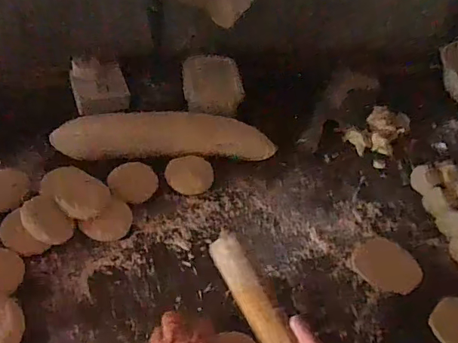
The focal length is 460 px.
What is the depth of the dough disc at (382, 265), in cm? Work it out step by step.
Edge pixels: (359, 243), (414, 290)
Physical size ≈ 9.2 cm
Apparent size = sqrt((414 - 359)^2 + (290 - 243)^2) = 72 px
Depth = focal length * physical size / apparent size = 460 * 9.2 / 72 = 58.8 cm
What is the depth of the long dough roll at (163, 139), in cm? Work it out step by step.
Edge pixels: (49, 136), (267, 136)
Physical size ≈ 32.2 cm
Apparent size = 267 - 49 = 218 px
Depth = focal length * physical size / apparent size = 460 * 32.2 / 218 = 67.9 cm
